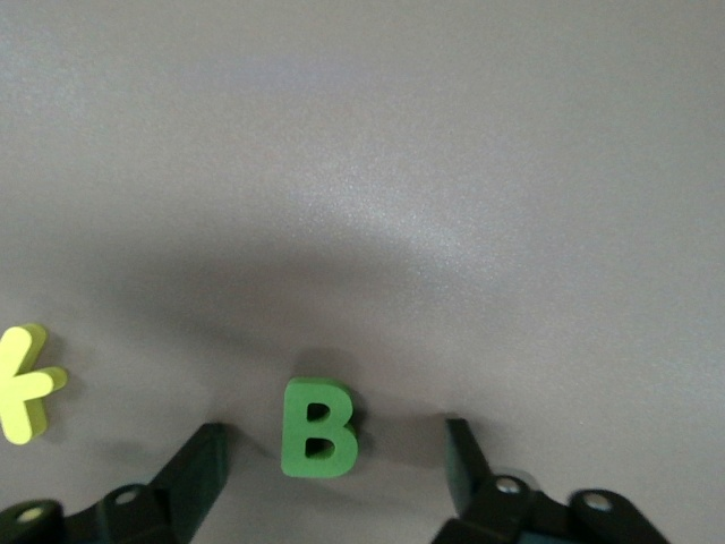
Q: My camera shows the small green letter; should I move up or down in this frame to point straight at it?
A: up
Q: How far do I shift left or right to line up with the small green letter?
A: 0.4 cm to the left
